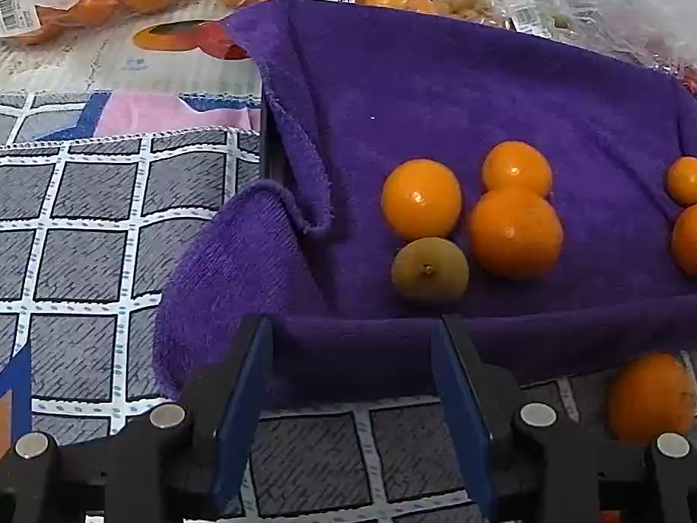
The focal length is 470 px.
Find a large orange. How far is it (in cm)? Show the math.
Location: (513, 224)
Opposite edges: (516, 187), (516, 279)
Size in the image = 279 − 187 = 92 px
Physical size ≈ 3.7 cm
Depth = focal length × physical size / size in the image = 470 × 3.7 / 92 = 18.9 cm
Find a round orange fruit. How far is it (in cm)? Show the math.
Location: (420, 196)
Opposite edges: (380, 202), (461, 194)
Size in the image = √((461 − 380)² + (202 − 194)²) = 81 px
Physical size ≈ 3.2 cm
Depth = focal length × physical size / size in the image = 470 × 3.2 / 81 = 18.6 cm
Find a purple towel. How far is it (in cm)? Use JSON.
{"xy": [365, 90], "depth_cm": 25.8}
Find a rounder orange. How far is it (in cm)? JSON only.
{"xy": [686, 176], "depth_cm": 24.2}
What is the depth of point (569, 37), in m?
0.305
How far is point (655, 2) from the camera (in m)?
0.278
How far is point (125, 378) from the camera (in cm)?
13.5
